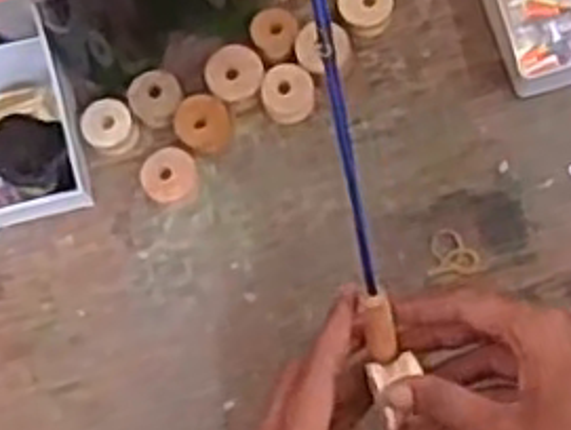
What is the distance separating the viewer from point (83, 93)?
76.2 cm

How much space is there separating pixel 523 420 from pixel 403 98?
0.884ft

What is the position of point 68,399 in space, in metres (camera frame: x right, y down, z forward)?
(-0.122, 0.104, 0.709)

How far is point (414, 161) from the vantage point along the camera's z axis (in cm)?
73.5

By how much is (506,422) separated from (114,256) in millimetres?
295

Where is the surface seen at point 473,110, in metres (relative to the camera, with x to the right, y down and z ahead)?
(0.115, -0.064, 0.737)

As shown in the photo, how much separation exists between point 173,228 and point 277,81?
0.108 metres

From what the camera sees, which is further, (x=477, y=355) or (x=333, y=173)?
(x=333, y=173)

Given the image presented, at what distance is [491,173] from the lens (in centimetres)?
72.5

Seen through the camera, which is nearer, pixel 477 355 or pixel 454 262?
pixel 477 355

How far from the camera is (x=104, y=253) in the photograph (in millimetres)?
730

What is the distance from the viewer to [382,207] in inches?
28.08

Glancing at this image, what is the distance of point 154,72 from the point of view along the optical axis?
737 millimetres

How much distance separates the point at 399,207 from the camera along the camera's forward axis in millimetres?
718

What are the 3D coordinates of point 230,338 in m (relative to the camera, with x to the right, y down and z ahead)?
(-0.031, 0.071, 0.714)

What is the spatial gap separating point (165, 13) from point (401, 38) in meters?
0.147

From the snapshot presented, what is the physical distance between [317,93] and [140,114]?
0.351 ft

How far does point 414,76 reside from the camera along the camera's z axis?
0.734 metres

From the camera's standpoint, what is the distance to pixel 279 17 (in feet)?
2.421

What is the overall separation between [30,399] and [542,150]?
333 mm
